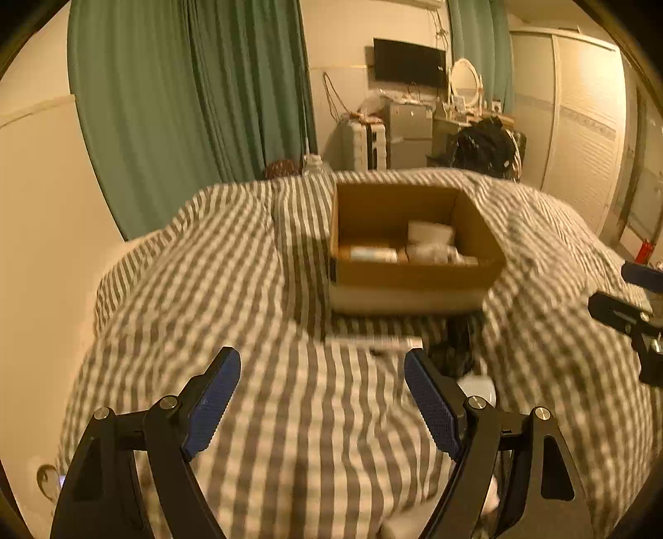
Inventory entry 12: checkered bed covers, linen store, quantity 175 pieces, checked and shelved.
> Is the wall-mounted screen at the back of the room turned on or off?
The screen is dark and looks turned off.
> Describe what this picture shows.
A bedroom seen past dark gripper jaws, with a cardboard box holding some white items on a bed with checkered bedding, and green curtains, a screen and a wardrobe behind it.
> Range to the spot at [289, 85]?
1725 millimeters.
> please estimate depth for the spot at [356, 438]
184 millimeters.
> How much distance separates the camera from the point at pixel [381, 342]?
286 millimeters.
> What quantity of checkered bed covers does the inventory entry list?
The entry lists 175 pieces.
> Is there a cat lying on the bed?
No, there isn't.
